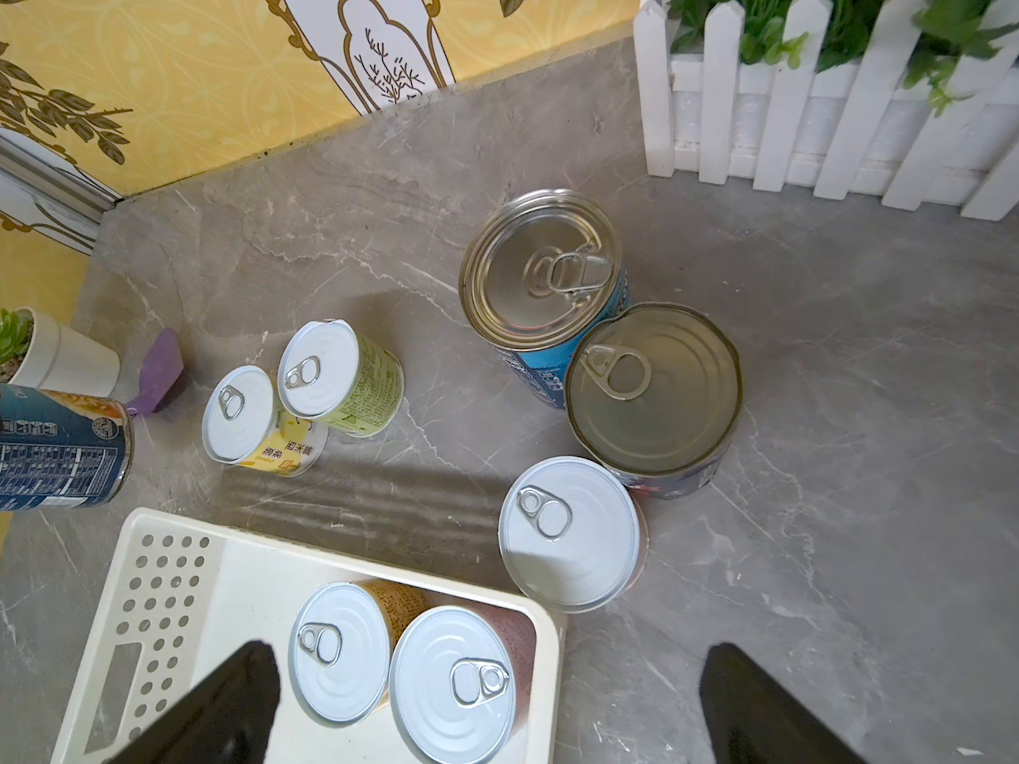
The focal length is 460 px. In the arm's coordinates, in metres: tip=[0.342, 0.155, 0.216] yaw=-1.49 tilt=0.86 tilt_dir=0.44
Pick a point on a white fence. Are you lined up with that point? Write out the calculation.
White fence: pixel (833, 130)
Where the gripper would land, going straight down: (615, 606)
Error right in the image: about 0.147 m
Error up in the image: about 0.241 m
Image right, in the arm's axes = (cos(yaw), sin(yaw)) = (cos(-1.49), sin(-1.49)) = (0.081, -0.997)
Image up, in the arm's axes = (-sin(yaw), cos(yaw)) = (0.997, 0.081)
Move = error right * image right + error up * image up = 0.147 * (0.081, -0.997) + 0.241 * (0.997, 0.081) = (0.252, -0.127) m
Target = tip + move = (0.342, 0.155) + (0.252, -0.127) = (0.594, 0.028) m
Distance to move = sqrt(0.252^2 + (-0.127)^2) = 0.282 m
Lined up (within 0.02 m)? 0.282 >= 0.02, so no
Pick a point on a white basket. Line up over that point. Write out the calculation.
White basket: pixel (239, 586)
Where the gripper would land, going straight down: (615, 606)
Error right in the image: about -0.314 m
Error up in the image: about 0.006 m
Image right, in the arm's axes = (cos(yaw), sin(yaw)) = (cos(-1.49), sin(-1.49)) = (0.081, -0.997)
Image up, in the arm's axes = (-sin(yaw), cos(yaw)) = (0.997, 0.081)
Move = error right * image right + error up * image up = -0.314 * (0.081, -0.997) + 0.006 * (0.997, 0.081) = (-0.019, 0.314) m
Target = tip + move = (0.342, 0.155) + (-0.019, 0.314) = (0.323, 0.469) m
Distance to move = sqrt((-0.019)^2 + 0.314^2) = 0.315 m
Lined up before moving (within 0.02 m)? 0.315 >= 0.02, so no
